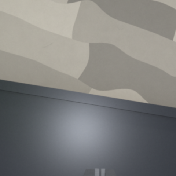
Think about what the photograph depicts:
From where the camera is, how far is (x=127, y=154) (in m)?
0.152

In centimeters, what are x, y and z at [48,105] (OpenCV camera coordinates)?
(-2.7, 1.1, 15.5)

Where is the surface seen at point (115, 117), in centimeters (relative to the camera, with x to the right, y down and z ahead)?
(1.9, 2.0, 15.4)

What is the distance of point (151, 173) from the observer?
0.151 metres

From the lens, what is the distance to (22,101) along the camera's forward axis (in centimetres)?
15.5

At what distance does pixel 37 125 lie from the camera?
0.502 ft

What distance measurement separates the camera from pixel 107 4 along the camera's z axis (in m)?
0.165

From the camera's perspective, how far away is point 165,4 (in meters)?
0.166

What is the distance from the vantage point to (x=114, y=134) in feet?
0.502

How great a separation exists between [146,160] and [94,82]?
63 mm

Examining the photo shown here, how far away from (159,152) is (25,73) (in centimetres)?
10.5

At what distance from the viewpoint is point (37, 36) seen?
0.533 feet

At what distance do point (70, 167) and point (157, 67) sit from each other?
9.0 cm

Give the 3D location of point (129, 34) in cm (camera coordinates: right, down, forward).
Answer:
(2.9, -3.8, 16.3)

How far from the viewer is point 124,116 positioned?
15.4cm
